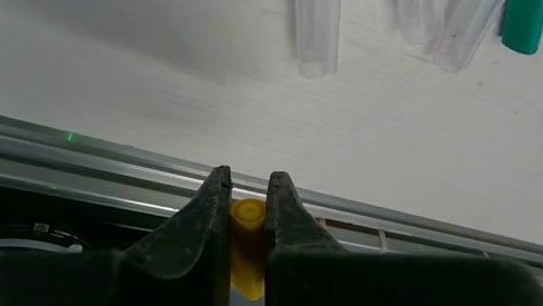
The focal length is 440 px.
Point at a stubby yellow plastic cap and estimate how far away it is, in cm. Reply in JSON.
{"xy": [247, 227], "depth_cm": 12.3}
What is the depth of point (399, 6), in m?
0.15
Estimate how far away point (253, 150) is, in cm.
20.3
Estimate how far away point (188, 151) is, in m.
0.20
